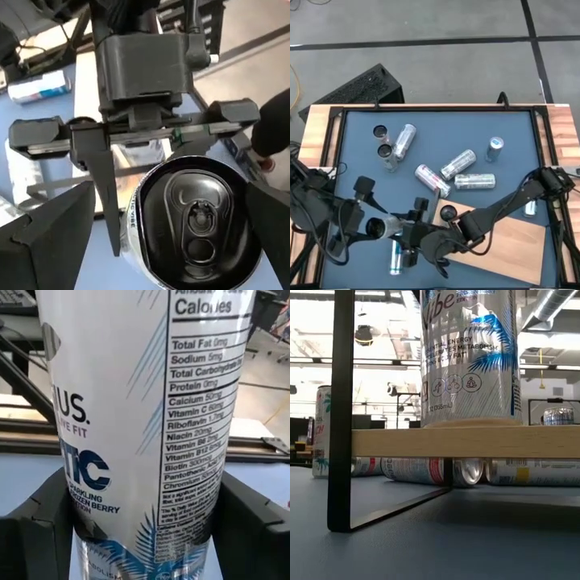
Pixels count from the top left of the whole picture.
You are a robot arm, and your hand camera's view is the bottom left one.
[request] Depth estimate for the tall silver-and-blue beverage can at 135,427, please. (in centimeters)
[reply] approx. 6.2 cm
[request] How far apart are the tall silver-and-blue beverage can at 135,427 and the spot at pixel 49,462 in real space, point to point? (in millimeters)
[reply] approx. 410 mm
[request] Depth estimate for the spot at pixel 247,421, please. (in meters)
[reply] approx. 0.743 m
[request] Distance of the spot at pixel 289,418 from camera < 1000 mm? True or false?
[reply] false
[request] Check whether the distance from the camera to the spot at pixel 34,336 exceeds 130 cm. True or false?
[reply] false
